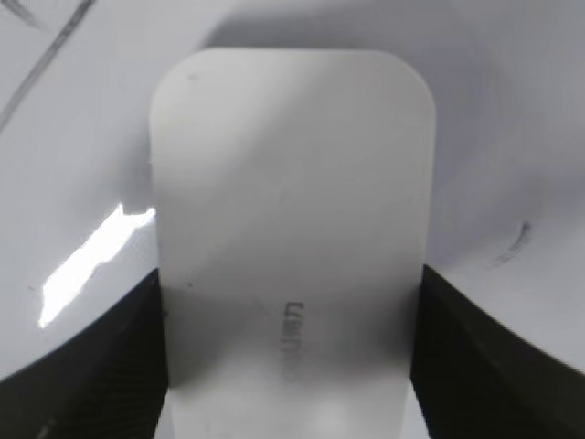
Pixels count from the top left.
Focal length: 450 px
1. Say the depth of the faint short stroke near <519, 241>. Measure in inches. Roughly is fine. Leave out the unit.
6
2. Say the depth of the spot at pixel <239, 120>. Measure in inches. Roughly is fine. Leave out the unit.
4
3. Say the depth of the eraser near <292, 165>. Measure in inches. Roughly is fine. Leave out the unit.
4
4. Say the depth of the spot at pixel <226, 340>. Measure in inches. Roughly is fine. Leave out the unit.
4
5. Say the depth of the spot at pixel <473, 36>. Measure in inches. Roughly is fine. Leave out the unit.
5
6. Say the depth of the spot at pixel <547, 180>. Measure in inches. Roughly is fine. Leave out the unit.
6
